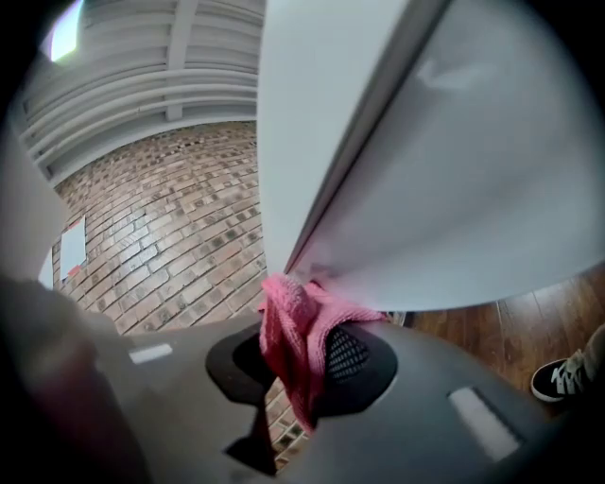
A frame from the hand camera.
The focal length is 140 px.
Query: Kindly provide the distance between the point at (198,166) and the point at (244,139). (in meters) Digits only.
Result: 0.558
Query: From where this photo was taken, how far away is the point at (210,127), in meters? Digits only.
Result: 0.994
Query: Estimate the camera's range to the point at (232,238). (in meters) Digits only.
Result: 0.560
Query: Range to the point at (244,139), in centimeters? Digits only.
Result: 103.6
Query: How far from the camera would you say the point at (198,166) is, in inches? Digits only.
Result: 27.3
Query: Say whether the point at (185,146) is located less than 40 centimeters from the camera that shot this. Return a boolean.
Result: false
